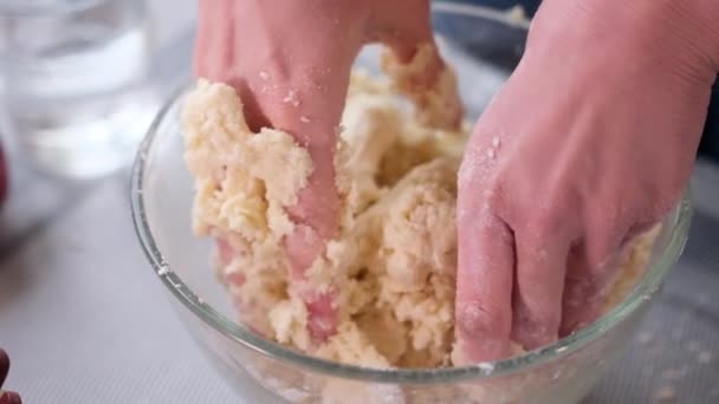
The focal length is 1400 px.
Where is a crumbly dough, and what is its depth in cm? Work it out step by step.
Location: (371, 229)
Endpoints: (183, 116), (620, 293)
Apparent span = sqrt((620 - 183)**2 + (293 - 116)**2) = 471 px
Real span ~ 16.5 cm
Distance from the camera = focal length * real span / apparent span = 1400 * 16.5 / 471 = 49.0 cm
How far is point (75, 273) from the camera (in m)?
0.60
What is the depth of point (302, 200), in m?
0.47
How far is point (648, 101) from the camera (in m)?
0.42
